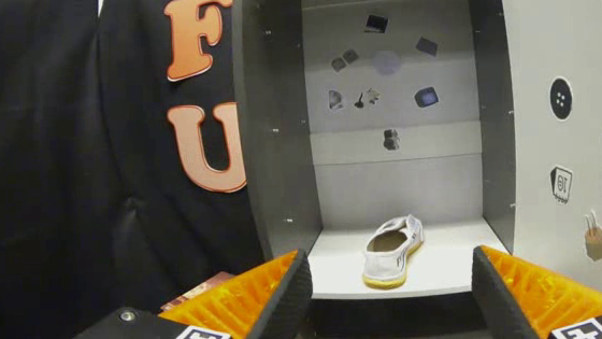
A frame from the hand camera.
Relative to the camera, the spot at (205,130) is deeper than the spot at (506,152) by 509 mm.
The range from the camera to the single white shoe @ (392,251) is 495 mm.
From the viewpoint of this photo, the shoe cabinet @ (276,137) is 550 mm away.
In this photo, of the spot at (118,216) and the spot at (267,101), the one closer to the camera is the spot at (267,101).
In camera coordinates, the spot at (569,138) has a depth of 251 mm.
The spot at (362,205) is more remote from the camera than the spot at (555,112) by 473 mm.
